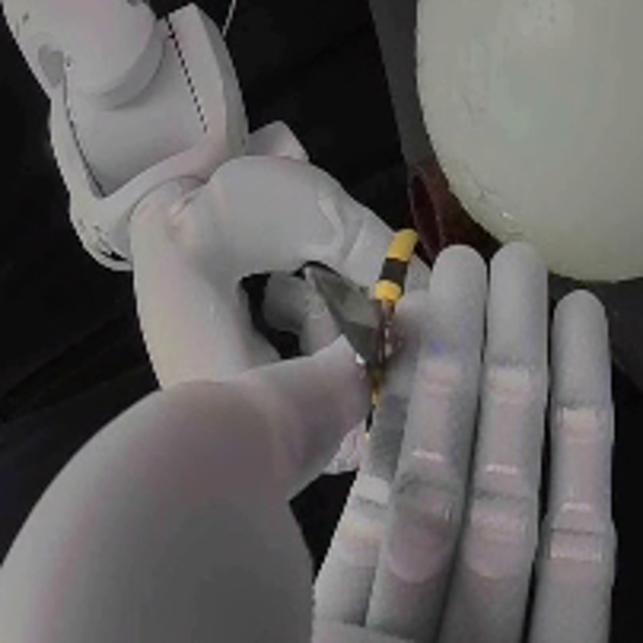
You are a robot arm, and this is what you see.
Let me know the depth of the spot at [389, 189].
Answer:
Approx. 117.3 cm
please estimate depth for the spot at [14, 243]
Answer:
Approx. 113.5 cm
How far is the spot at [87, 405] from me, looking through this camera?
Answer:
Approx. 122.6 cm
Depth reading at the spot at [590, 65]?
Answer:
Approx. 12.2 cm
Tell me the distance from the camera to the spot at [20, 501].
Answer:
Approx. 105.2 cm
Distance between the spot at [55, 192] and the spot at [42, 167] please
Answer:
Approx. 7.4 cm
